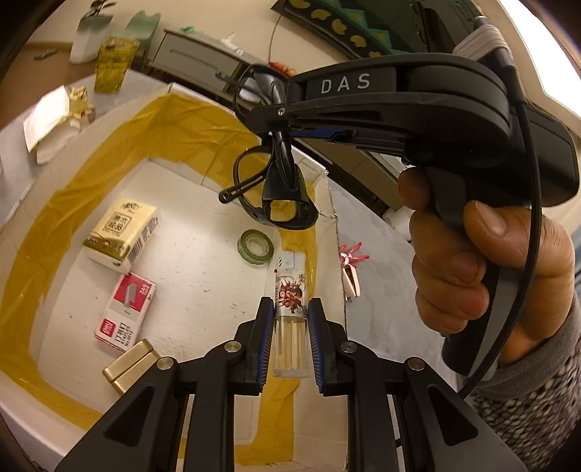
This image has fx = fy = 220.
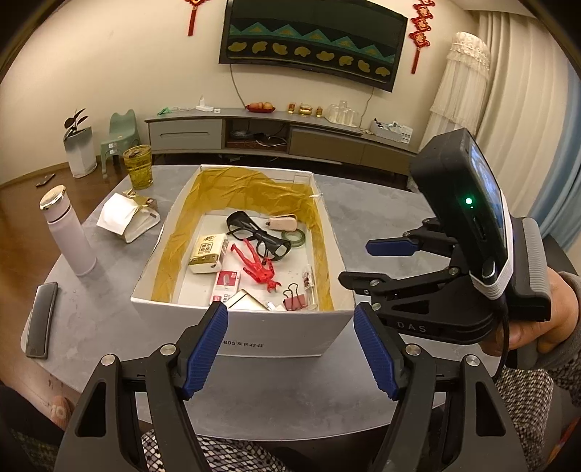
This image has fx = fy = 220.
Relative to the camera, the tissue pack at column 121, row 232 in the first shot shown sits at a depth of 0.159 m.
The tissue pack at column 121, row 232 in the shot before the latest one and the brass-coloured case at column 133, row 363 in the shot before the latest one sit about 0.115 m from each other.
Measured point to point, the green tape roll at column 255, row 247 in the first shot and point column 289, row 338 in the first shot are 0.183 m apart.
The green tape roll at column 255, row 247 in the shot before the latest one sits 0.287 m from the camera.
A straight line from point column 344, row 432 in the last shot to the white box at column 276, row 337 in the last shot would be 0.163 m long.
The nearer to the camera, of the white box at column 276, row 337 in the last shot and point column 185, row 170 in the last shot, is the white box at column 276, row 337 in the last shot.
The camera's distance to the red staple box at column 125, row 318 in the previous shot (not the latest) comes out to 0.143 m.
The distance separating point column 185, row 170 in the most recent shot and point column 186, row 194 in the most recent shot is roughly 0.359 m.
